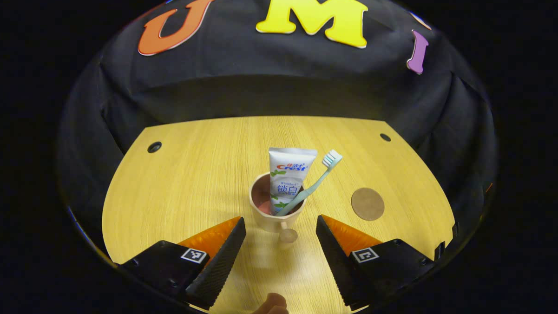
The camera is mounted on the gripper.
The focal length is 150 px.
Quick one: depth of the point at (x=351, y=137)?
Approximately 45.9 centimeters.

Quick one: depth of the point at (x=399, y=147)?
Approximately 45.1 centimeters.

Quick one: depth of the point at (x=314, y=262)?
Approximately 18.0 centimeters.

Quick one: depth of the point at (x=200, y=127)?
Approximately 43.8 centimeters.

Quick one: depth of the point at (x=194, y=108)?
Approximately 41.9 centimeters.

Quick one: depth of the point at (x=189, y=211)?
Approximately 23.0 centimeters.

